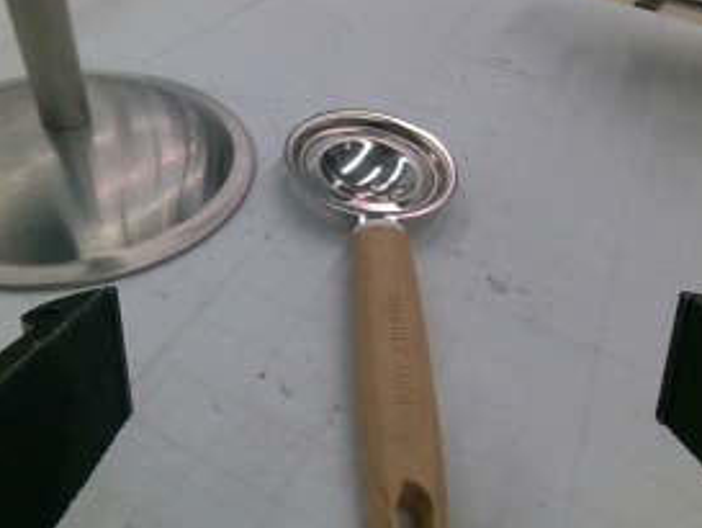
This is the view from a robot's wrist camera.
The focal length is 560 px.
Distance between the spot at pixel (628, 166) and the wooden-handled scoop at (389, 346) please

20.6 cm

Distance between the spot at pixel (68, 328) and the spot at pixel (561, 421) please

14.9 cm

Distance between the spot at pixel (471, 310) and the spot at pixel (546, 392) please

3.9 cm

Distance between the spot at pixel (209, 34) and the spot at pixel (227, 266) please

20.7 cm

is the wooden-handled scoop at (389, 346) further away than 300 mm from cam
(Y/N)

N

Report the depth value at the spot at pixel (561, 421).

17.3 cm

